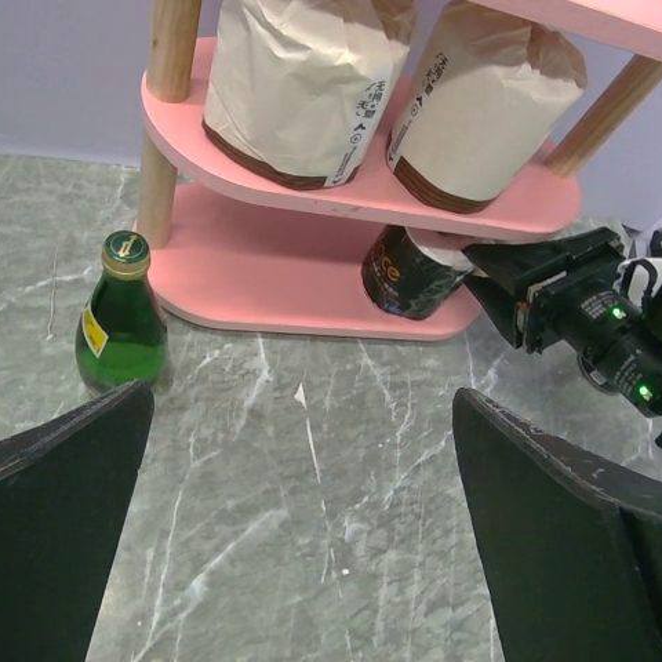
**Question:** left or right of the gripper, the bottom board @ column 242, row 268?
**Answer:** left

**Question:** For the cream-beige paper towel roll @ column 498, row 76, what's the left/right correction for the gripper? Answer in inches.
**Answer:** 4.5 inches right

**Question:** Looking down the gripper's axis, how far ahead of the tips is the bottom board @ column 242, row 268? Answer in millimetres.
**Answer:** 313 millimetres

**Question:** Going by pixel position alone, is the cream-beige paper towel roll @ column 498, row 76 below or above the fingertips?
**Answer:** above

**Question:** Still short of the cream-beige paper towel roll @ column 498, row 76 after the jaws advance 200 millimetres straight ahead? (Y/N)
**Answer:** Y

